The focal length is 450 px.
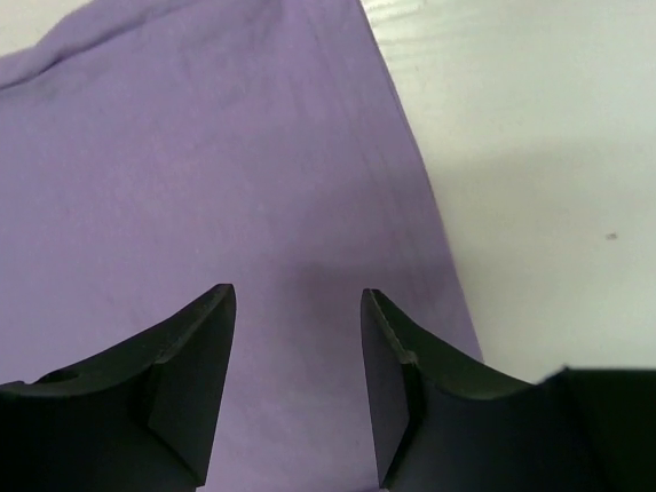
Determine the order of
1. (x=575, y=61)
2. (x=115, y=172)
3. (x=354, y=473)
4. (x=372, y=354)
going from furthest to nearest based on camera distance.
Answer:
1. (x=354, y=473)
2. (x=115, y=172)
3. (x=575, y=61)
4. (x=372, y=354)

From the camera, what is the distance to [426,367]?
0.085m

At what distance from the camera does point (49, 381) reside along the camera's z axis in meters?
0.071

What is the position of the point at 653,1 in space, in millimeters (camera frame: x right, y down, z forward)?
(118, -88, 166)

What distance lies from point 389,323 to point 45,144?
0.180m

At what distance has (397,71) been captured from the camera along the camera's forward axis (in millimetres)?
179

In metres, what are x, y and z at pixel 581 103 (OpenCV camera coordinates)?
(0.098, -0.055, 0.176)

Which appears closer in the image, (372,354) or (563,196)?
(372,354)

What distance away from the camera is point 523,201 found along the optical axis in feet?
0.615

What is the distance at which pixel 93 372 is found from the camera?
78 mm

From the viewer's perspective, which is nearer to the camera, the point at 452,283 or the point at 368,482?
the point at 452,283

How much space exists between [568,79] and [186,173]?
0.160 meters

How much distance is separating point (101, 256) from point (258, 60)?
0.385ft

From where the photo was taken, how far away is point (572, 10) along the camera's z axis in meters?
0.168

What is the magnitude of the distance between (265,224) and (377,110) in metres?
0.068

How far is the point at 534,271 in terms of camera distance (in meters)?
0.194

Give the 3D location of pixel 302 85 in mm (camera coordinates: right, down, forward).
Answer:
(-10, -66, 183)

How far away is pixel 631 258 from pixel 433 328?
3.43 inches

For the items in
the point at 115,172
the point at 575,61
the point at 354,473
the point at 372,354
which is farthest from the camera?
the point at 354,473

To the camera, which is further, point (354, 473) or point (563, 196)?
point (354, 473)

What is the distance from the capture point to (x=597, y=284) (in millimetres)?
193

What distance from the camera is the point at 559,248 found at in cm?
19.1

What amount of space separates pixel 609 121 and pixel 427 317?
0.107m
